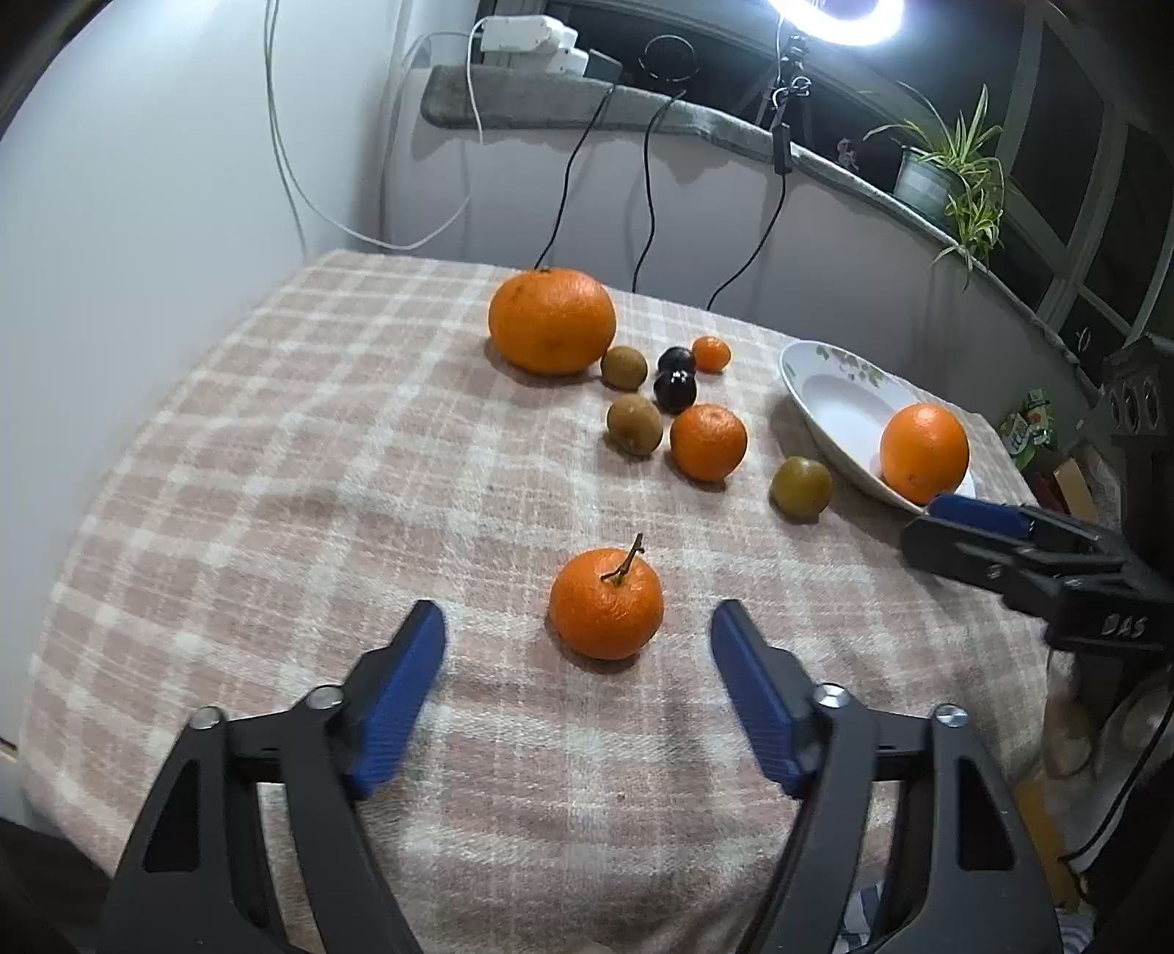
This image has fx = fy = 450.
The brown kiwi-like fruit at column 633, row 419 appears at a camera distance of 21.1 centimeters.
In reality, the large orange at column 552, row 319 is 7.1 centimeters wide.
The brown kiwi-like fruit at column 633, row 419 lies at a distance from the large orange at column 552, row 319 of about 6.9 centimeters.
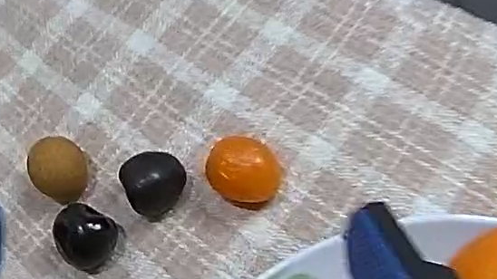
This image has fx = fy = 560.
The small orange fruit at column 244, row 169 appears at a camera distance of 19.6 centimeters.
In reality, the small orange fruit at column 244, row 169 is 2.9 centimeters wide.
